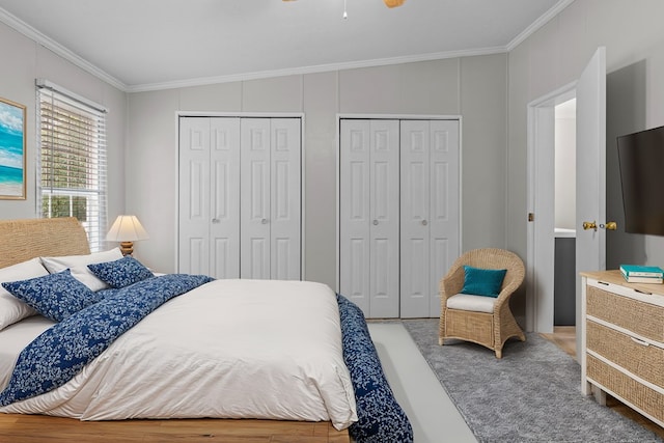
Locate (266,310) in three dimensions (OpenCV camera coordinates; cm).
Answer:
(-35, 48, 247)

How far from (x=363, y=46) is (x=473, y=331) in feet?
8.88

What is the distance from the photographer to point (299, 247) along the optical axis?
478cm

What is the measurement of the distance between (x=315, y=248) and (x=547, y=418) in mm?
2739

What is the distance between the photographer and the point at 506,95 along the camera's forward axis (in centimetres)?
469

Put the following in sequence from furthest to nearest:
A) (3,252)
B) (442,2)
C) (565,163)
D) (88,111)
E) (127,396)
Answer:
(565,163)
(88,111)
(442,2)
(3,252)
(127,396)

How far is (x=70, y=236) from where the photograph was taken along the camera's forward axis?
3.57 meters

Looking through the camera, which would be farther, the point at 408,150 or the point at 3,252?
the point at 408,150

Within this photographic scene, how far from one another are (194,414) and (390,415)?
2.57 feet

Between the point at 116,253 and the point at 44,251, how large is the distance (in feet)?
1.54

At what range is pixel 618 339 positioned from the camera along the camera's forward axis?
2.41 m

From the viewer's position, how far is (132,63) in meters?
4.13

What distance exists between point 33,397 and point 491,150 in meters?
4.28

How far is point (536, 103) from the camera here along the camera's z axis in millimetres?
4090

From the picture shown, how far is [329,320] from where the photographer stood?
2.45 meters

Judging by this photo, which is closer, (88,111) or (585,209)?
(585,209)

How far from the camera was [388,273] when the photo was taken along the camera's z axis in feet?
15.7

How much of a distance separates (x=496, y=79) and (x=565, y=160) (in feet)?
5.32

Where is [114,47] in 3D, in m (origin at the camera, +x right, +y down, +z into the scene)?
(-1.76, -1.41, 3.73)

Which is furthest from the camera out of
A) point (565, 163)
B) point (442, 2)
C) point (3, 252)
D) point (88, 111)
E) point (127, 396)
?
point (565, 163)

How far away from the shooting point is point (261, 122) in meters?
4.76

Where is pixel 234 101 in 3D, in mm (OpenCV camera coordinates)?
(-1005, -1246, 4758)

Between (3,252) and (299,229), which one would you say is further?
(299,229)
